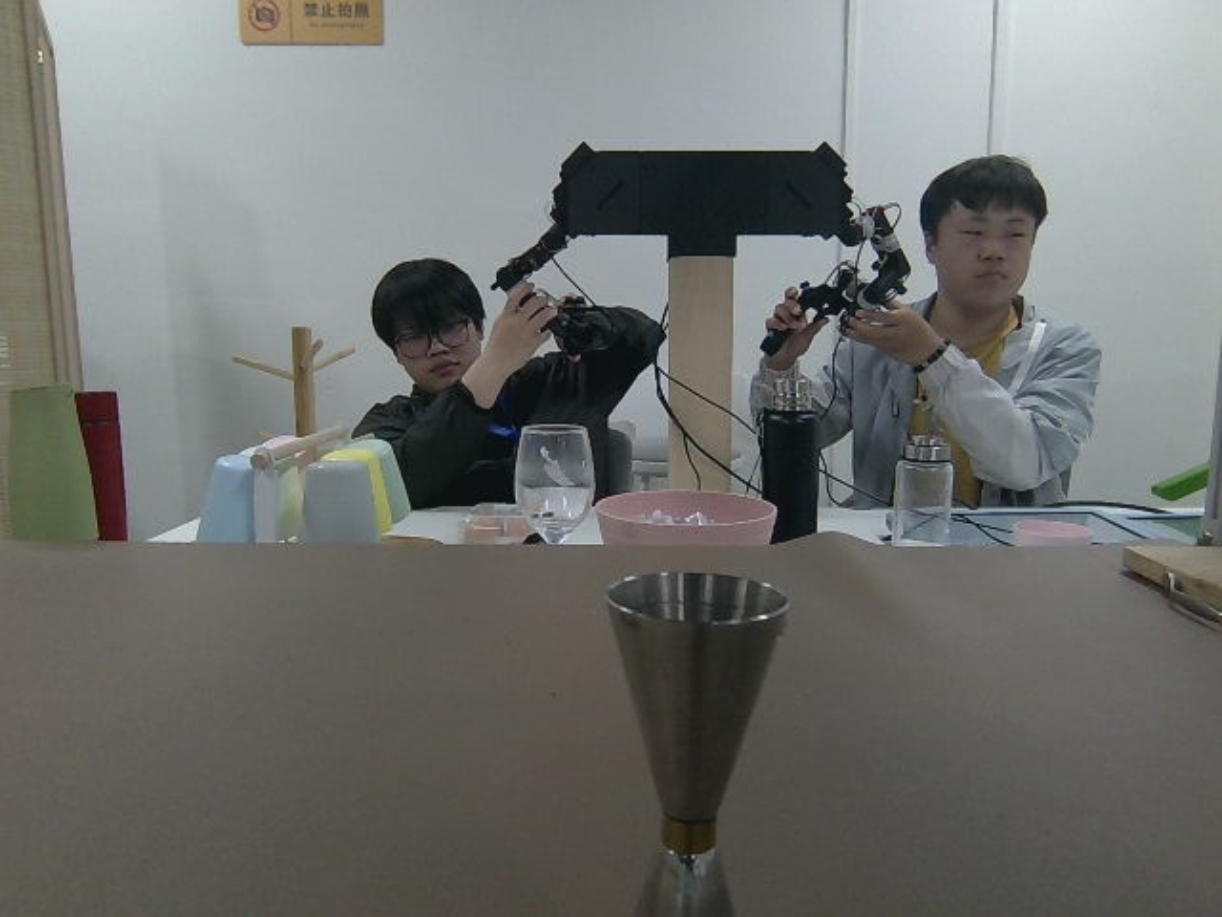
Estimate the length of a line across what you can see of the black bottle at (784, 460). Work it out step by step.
Actual span ~ 6.5 cm
Endpoints: (762, 460), (816, 460)
Span in pixels = 816 - 762 = 54 px
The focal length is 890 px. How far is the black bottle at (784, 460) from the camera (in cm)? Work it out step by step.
Depth = focal length * actual span / span in pixels = 890 * 6.5 / 54 = 107.1 cm
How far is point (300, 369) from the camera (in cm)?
112.6
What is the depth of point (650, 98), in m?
2.55
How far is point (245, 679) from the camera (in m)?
0.47
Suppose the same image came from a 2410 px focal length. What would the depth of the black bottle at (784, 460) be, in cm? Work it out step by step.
Depth = focal length * actual span / span in pixels = 2410 * 6.5 / 54 = 290.1 cm
